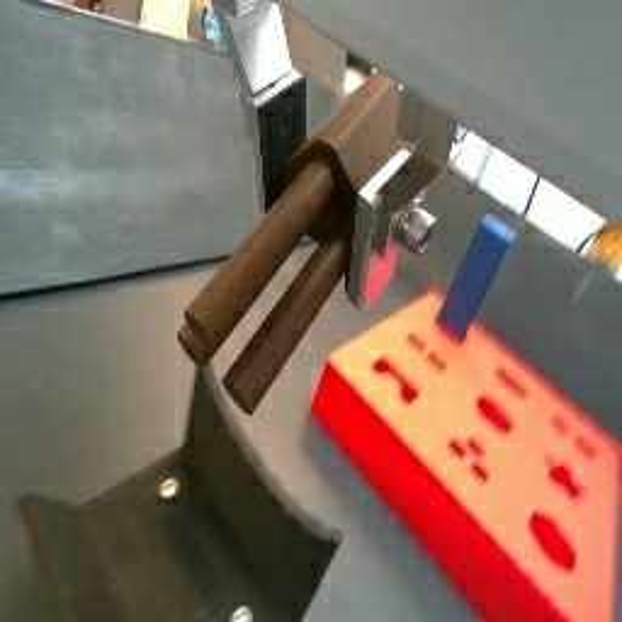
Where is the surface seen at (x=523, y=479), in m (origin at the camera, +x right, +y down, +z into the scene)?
(0.178, 0.103, 0.305)

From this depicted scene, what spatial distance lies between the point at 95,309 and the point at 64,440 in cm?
11.2

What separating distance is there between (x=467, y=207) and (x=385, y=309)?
168mm

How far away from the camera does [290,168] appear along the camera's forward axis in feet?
0.44

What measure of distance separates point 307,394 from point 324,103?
0.44 m

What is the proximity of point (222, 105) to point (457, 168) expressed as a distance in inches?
13.53

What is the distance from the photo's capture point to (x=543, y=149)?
2.42 inches

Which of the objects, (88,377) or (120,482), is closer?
(120,482)

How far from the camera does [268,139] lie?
13.2 centimetres

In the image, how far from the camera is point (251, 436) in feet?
1.01

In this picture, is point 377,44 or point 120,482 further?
point 120,482

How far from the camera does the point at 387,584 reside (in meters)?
0.26

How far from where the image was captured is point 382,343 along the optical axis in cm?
36.6

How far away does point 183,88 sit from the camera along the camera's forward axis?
0.45m

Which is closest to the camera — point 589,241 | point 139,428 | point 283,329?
point 283,329

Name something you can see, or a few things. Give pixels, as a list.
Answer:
- peg (273,273)

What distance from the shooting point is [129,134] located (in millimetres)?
397

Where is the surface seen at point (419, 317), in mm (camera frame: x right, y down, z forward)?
(130, 5, 427)
